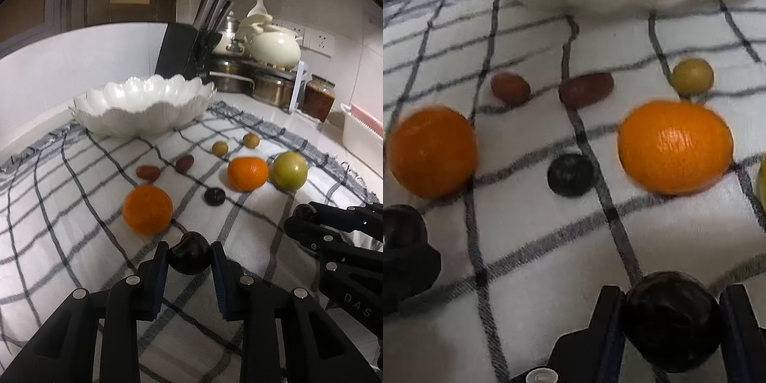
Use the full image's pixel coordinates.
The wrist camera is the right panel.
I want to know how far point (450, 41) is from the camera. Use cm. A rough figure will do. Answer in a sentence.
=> The z-distance from the camera to point (450, 41) is 32 cm.
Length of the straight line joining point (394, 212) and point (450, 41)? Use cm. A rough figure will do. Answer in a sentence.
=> From point (394, 212) to point (450, 41) it is 21 cm.
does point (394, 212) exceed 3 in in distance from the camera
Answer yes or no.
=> yes
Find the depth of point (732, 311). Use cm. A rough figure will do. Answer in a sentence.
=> Point (732, 311) has a depth from the camera of 10 cm.
